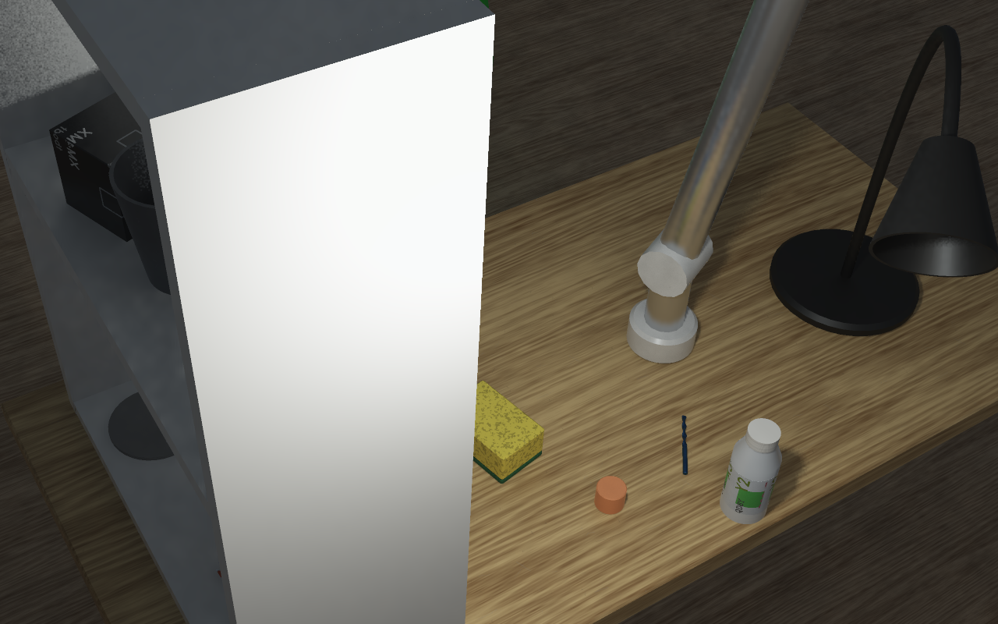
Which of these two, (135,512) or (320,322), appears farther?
(135,512)

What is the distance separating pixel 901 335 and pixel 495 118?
68.43 inches

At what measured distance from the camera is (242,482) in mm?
820

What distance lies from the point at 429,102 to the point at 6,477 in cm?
181.2

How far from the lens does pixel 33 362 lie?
2467 millimetres

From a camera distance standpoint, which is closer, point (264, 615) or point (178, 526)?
point (264, 615)

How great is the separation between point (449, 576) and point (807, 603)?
4.225 feet

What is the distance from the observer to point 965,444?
2426 mm

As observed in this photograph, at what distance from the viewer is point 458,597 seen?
1063 millimetres

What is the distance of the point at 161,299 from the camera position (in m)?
0.97

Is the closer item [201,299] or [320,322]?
[201,299]

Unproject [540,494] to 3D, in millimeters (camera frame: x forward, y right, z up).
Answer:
(1273, 40, -175)

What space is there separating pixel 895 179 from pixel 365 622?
7.405 ft

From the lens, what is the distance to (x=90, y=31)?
26.08 inches

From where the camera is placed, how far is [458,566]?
40.61 inches

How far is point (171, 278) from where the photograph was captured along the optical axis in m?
0.70

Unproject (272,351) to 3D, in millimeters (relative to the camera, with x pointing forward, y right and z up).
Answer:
(759, -129, -22)
